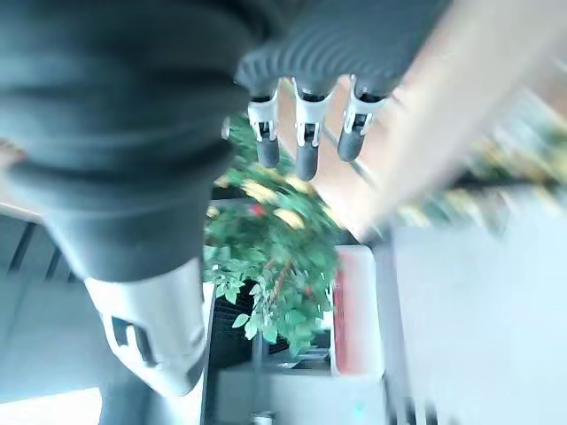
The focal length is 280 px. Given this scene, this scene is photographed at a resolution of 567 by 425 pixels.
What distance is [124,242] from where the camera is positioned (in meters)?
0.060

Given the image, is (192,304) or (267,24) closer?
(267,24)

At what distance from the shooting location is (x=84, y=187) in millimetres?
51

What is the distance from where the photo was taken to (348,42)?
0.073 meters

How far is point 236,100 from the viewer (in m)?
0.058

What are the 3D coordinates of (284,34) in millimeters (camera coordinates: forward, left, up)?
(66, -3, 45)

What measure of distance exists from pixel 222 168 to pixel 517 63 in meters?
0.135

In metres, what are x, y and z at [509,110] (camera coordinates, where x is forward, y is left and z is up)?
(0.133, -0.115, 0.055)

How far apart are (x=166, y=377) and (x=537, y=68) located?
0.183 m

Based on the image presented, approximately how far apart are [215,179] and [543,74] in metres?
0.148

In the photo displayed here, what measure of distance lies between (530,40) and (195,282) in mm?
152

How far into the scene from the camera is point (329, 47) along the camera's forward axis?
7.4cm

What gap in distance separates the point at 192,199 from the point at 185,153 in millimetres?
11

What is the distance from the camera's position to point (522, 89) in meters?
0.123

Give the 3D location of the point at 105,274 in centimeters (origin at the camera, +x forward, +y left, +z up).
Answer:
(6.5, 3.8, -1.1)

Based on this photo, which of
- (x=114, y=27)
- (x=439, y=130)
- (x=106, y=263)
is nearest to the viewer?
(x=114, y=27)

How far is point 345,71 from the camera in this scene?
0.085m

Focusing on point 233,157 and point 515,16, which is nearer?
point 233,157

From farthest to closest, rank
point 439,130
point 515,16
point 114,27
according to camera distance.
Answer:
1. point 439,130
2. point 515,16
3. point 114,27

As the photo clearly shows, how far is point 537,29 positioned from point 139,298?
164 millimetres

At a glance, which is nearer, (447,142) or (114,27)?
(114,27)

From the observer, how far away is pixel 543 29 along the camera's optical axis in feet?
0.333

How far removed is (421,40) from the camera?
0.074m
